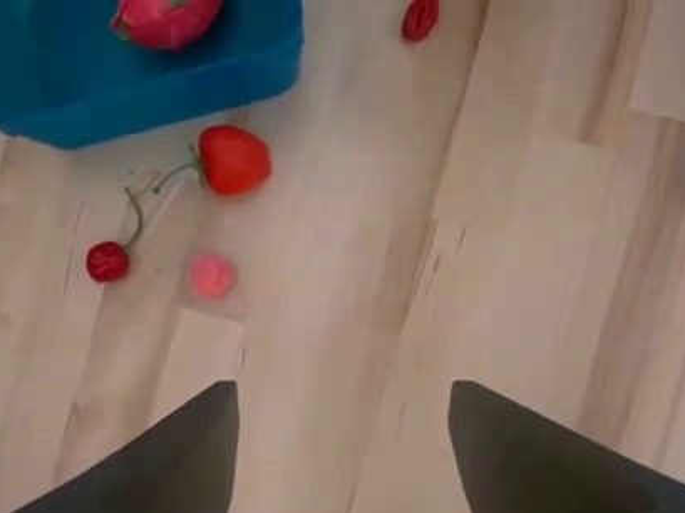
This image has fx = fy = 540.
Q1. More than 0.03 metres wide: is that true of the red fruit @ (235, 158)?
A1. yes

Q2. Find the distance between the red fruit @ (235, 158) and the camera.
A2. The red fruit @ (235, 158) sits about 0.309 metres away.

